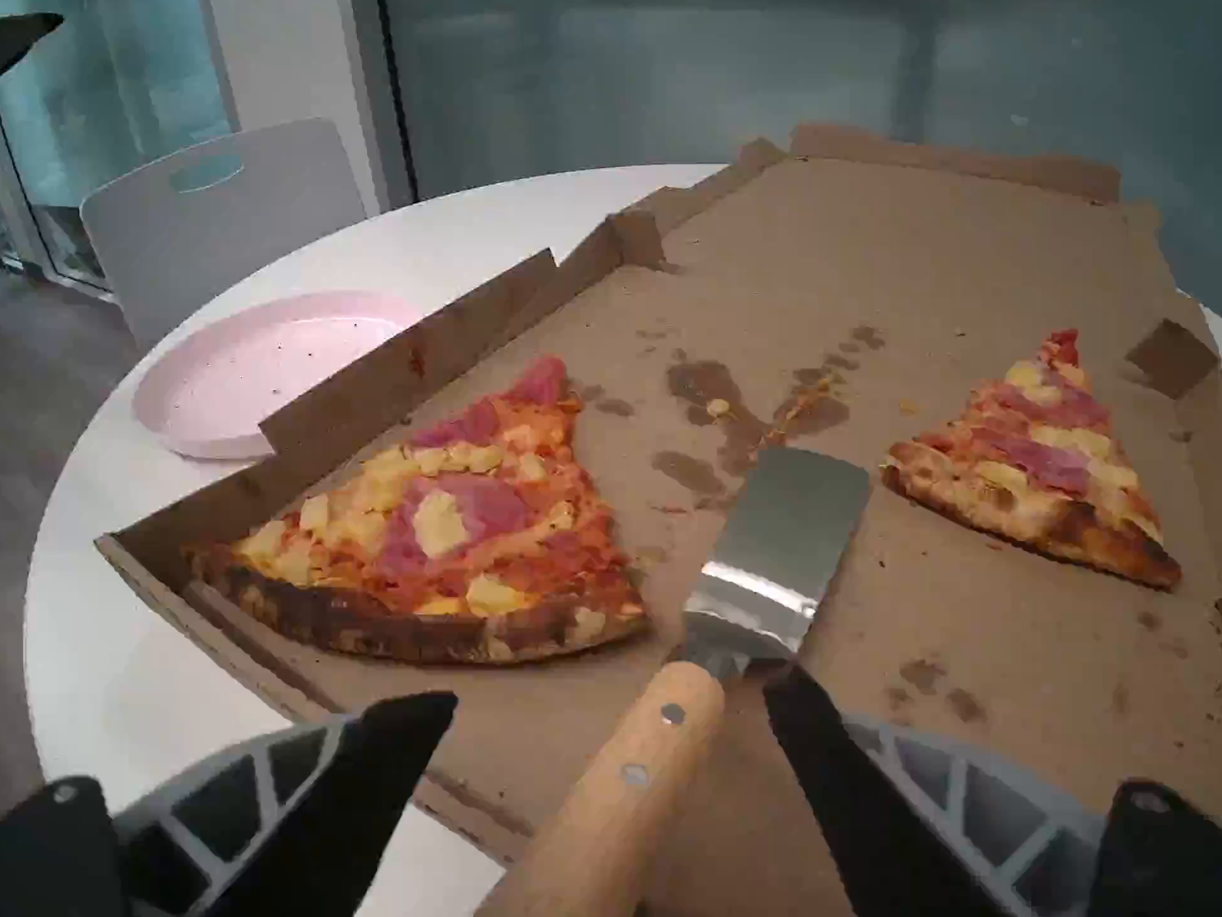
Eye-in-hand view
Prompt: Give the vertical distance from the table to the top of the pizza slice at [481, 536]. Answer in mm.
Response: 22 mm

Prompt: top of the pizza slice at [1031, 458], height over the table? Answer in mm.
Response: 23 mm

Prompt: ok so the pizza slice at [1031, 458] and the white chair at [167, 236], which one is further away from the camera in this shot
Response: the white chair

